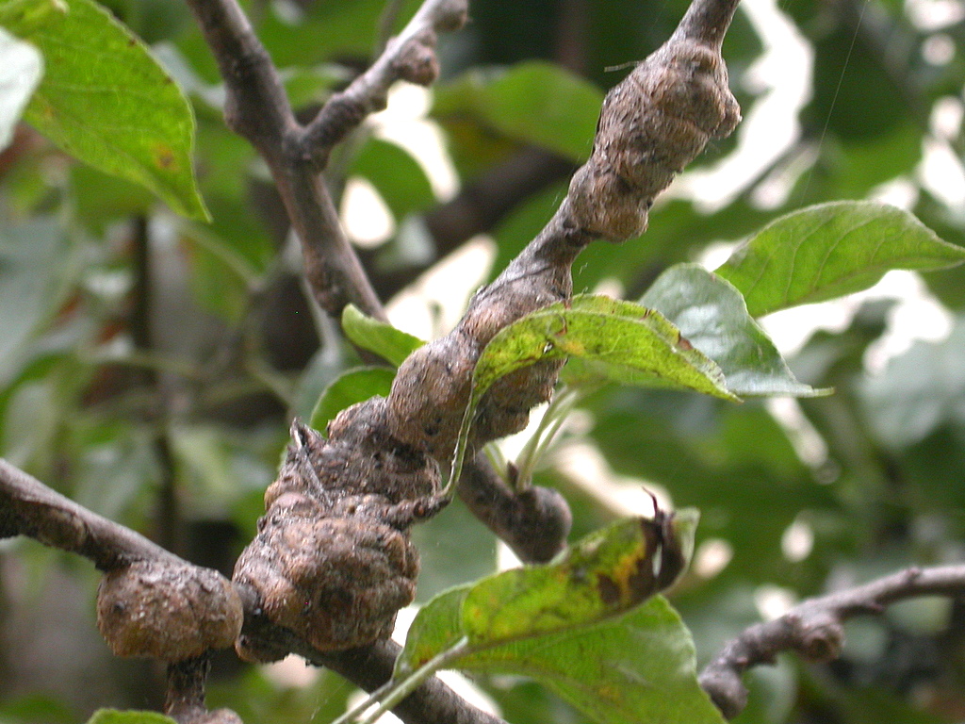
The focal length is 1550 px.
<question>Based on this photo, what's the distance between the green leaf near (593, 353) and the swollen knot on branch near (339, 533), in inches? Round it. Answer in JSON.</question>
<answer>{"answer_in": 3}</answer>
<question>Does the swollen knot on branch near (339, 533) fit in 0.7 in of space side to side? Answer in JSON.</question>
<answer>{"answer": false}</answer>
